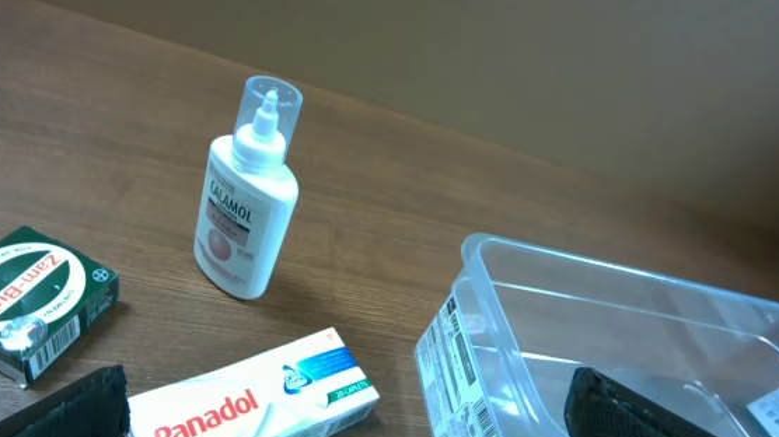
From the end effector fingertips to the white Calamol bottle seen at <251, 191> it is 168 mm.
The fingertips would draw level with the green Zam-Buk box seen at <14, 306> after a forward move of 108 mm.
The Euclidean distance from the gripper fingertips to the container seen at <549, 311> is 246 mm.
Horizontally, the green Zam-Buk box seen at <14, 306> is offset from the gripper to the left.
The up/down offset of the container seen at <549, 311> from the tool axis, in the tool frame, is 110 mm down.
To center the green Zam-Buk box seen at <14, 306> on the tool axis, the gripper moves 163 mm left and 57 mm down.
